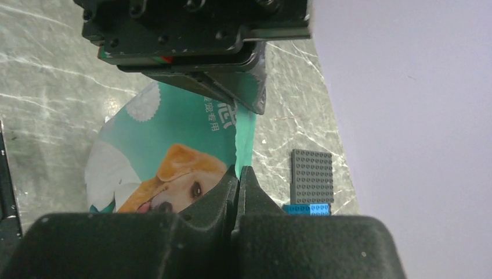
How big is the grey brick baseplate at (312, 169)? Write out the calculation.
True span ≈ 12.5 cm
Edge pixels: (312, 151), (312, 203)
Span in the image = 203 - 151 = 52 px
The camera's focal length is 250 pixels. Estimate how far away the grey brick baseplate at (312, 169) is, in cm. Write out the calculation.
Distance = focal length × true span / span in the image = 250 × 12.5 / 52 = 60.1 cm
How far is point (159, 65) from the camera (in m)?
0.09
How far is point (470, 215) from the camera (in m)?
0.52
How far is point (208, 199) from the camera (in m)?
0.09
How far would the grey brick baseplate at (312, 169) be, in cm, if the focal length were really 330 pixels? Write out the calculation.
Distance = focal length × true span / span in the image = 330 × 12.5 / 52 = 79.3 cm
